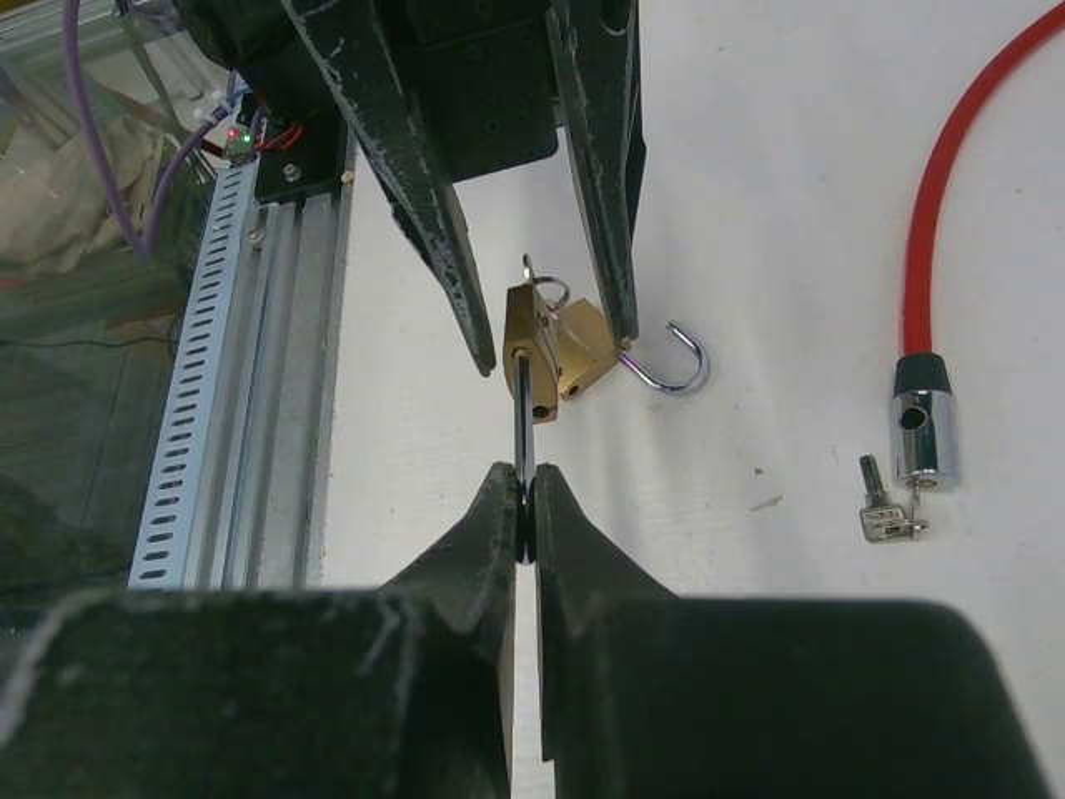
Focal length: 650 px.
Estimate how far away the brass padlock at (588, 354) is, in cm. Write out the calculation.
True span ≈ 4.8 cm
Edges: (588, 302), (588, 387)
Apparent span = 387 - 302 = 85 px
Distance from the camera = focal length × true span / apparent span = 650 × 4.8 / 85 = 36.7 cm
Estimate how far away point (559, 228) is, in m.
0.41
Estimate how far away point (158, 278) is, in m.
0.86
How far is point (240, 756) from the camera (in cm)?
3.0
